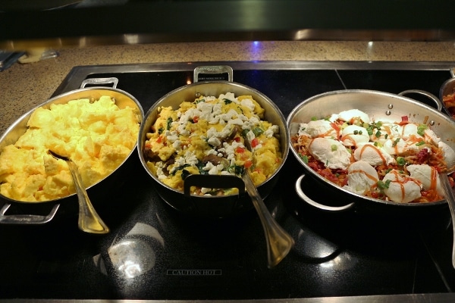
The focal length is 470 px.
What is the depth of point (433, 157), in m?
1.05
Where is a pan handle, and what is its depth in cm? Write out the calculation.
Pixel: (213, 182)
Endpoints: (183, 182), (244, 183)
Size in the image = √((244 − 183)² + (183 − 182)²) = 61 px
Actual size ≈ 10.9 cm
Distance = focal length × actual size / size in the image = 470 × 10.9 / 61 = 84.0 cm
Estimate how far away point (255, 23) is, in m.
0.60
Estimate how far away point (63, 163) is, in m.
1.01
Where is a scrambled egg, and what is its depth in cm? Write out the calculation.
Pixel: (212, 141)
Endpoints: (144, 147), (277, 136)
Size in the image = √((277 − 144)² + (147 − 136)²) = 133 px
Actual size ≈ 29.5 cm
Distance = focal length × actual size / size in the image = 470 × 29.5 / 133 = 104.2 cm
